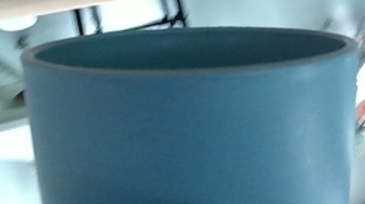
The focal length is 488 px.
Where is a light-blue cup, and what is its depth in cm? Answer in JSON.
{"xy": [193, 188], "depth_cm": 8.4}
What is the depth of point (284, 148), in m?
0.088
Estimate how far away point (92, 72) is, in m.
0.082
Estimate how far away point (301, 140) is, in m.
0.090
